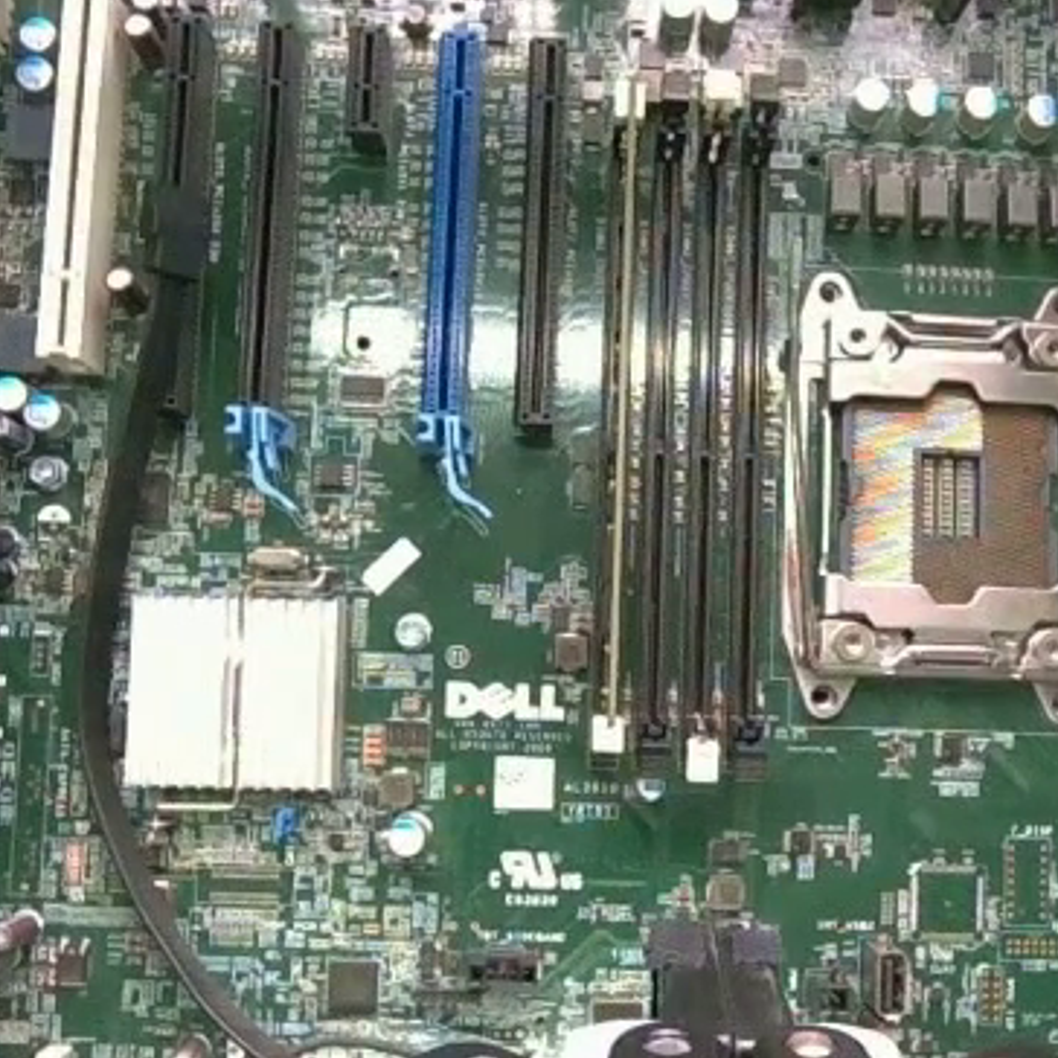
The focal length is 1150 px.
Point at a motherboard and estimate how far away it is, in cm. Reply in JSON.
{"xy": [731, 481], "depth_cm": 26.2}
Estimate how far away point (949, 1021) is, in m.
0.258
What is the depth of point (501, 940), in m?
0.253
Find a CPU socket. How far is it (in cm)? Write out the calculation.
Pixel: (943, 440)
Edge pixels: (946, 679), (952, 319)
Span in the image = sqrt((952 - 946)^2 + (679 - 319)^2) = 360 px
True span: about 8.4 cm
Distance = focal length * true span / span in the image = 1150 * 8.4 / 360 = 26.8 cm
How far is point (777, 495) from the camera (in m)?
0.263
